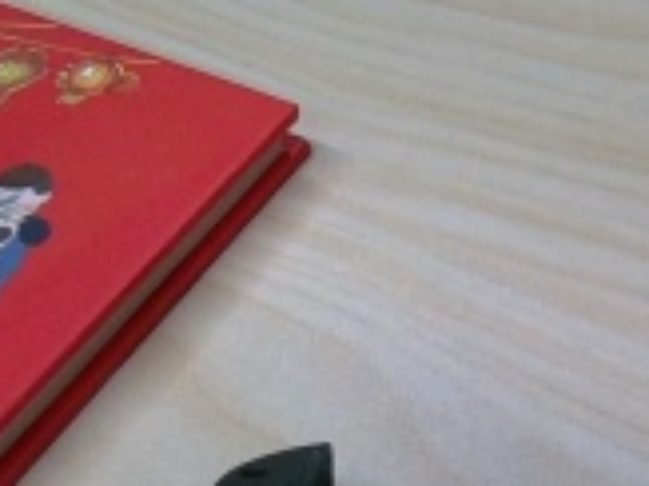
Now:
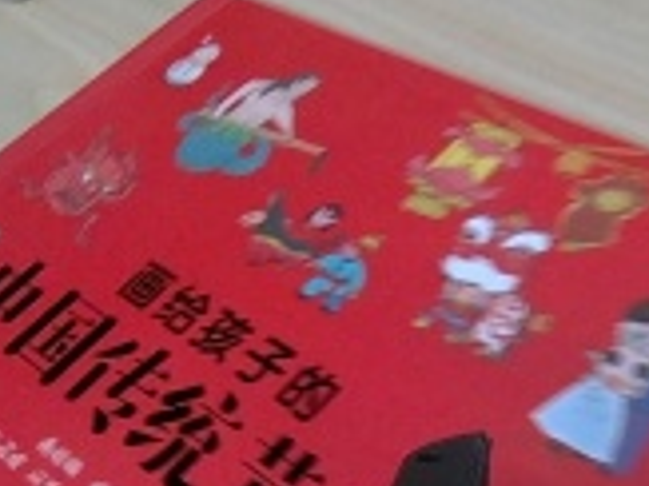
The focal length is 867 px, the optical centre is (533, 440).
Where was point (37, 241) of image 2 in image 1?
out of view
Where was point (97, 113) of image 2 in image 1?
out of view
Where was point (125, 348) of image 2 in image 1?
out of view
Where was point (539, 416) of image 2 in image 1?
out of view
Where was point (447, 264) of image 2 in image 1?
out of view
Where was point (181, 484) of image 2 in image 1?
out of view
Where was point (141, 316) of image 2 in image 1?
out of view
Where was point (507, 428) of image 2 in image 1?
out of view
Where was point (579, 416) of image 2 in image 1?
out of view
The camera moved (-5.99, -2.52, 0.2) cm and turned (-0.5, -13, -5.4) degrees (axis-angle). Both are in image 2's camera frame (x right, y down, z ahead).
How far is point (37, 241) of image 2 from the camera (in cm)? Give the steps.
In image 1: out of view, so can't triangulate
Depth ≈ 17.0 cm
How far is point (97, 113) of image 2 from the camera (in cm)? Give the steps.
In image 1: out of view, so can't triangulate
Depth ≈ 18.8 cm
